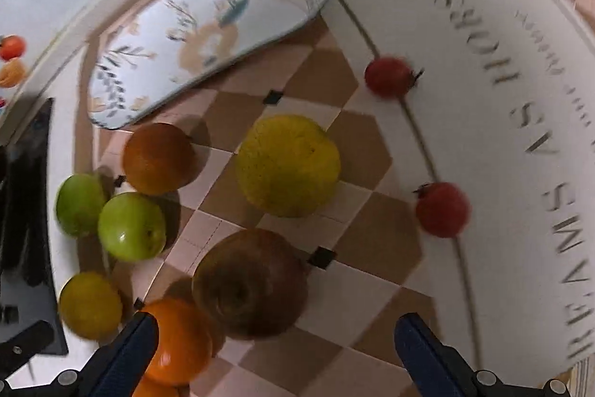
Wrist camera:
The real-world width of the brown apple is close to 0.059 m.
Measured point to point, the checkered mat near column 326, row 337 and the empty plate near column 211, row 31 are 0.269 m apart.
